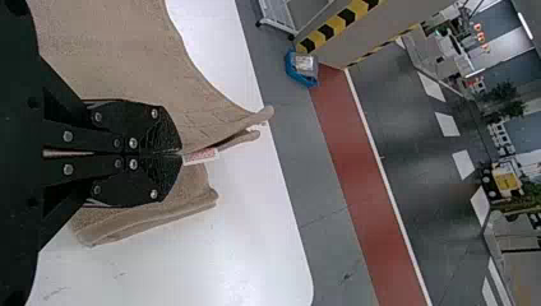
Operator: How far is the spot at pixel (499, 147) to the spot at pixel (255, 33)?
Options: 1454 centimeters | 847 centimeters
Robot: 1454 centimeters
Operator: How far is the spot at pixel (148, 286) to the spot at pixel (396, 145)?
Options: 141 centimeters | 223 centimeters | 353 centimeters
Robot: 353 centimeters
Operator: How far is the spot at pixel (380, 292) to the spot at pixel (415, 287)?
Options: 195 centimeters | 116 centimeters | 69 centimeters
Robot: 69 centimeters
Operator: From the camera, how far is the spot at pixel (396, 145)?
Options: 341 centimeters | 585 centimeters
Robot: 341 centimeters
